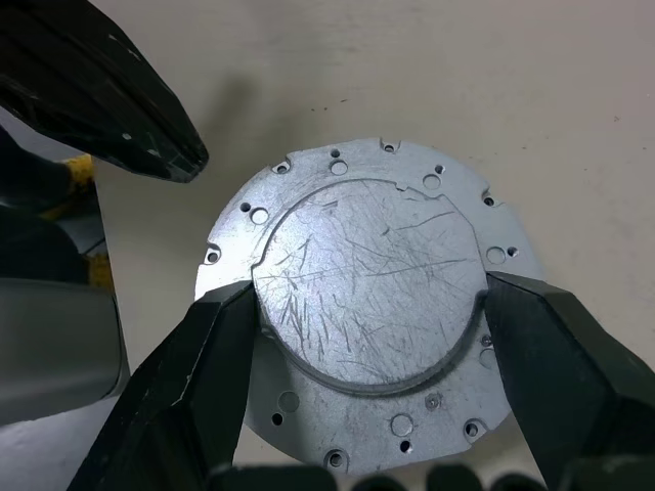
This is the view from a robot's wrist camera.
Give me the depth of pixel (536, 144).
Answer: roughly 16.0 centimeters
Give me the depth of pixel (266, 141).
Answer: roughly 17.5 centimeters
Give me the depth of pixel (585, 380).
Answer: roughly 6.4 centimeters
